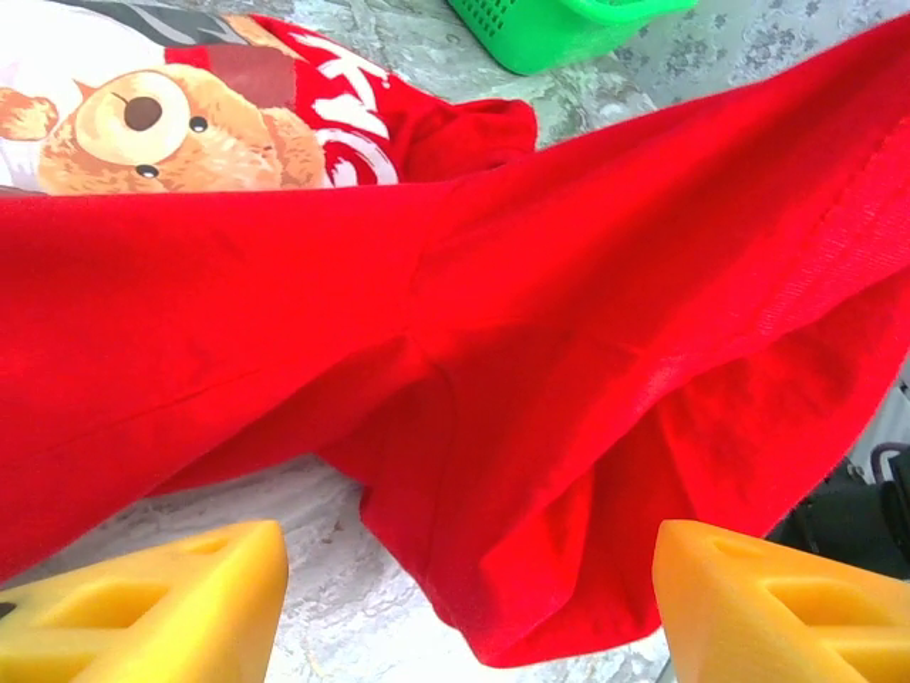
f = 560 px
Would shifting the basket located at 555,29 to the right be the way to align it with the stationary gripper? Answer yes or no. no
depth check: moving the lifted cloth located at 498,356 to the basket located at 555,29, does it go closer to the camera or farther from it? farther
As seen in this image, should the gripper go up or down to move toward the basket located at 555,29? up
